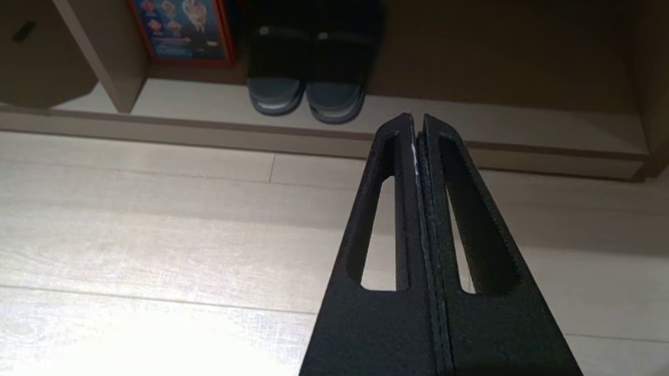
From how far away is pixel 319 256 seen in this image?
0.776 m

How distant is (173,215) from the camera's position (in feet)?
2.677

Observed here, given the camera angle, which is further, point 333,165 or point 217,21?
point 333,165

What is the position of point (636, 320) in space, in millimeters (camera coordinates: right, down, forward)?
(416, 182, 717)

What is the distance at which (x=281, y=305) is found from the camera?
744 millimetres

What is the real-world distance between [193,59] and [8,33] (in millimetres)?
331

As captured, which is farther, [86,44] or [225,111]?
[225,111]

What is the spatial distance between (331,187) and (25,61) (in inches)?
20.91

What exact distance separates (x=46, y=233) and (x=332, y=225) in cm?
41.7

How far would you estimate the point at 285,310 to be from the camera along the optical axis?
0.740 metres

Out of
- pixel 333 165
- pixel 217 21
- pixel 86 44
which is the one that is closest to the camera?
pixel 86 44

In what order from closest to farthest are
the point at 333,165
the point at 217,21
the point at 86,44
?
the point at 86,44, the point at 217,21, the point at 333,165

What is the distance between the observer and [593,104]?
801mm

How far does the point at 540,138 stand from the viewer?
77.6 cm

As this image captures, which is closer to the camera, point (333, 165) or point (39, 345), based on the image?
point (39, 345)

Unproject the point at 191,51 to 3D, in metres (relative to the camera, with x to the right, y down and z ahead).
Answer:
(-0.220, -0.213, 0.829)

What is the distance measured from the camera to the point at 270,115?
0.809 meters

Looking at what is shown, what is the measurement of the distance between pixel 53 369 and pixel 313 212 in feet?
1.280

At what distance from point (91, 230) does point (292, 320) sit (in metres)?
0.329

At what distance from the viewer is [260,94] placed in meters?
0.798

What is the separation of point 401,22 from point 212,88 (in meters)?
0.335

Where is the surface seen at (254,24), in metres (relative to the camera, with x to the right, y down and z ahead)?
(-0.127, -0.263, 0.852)

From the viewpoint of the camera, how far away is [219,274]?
2.517 ft
